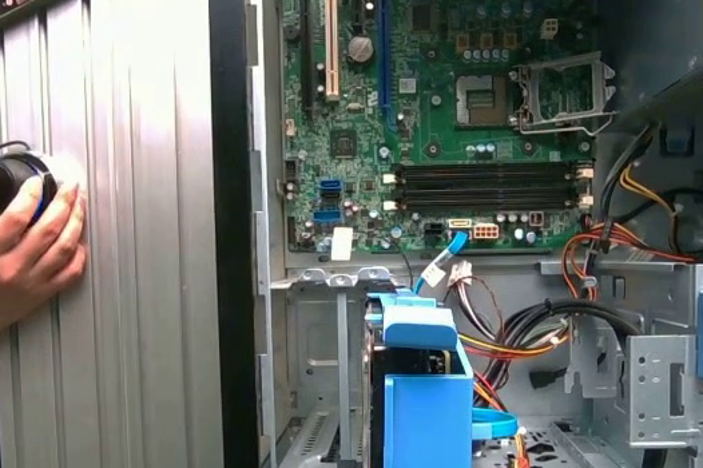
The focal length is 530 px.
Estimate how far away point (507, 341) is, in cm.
38.3
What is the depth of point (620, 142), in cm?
41.9
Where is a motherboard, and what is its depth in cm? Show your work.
Location: (447, 95)
Endpoints: (285, 103), (607, 103)
Size in the image = 607 - 285 = 322 px
True size ≈ 24.5 cm
Distance from the camera = focal length · true size / size in the image = 530 · 24.5 / 322 = 40.3 cm
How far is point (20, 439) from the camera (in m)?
0.47
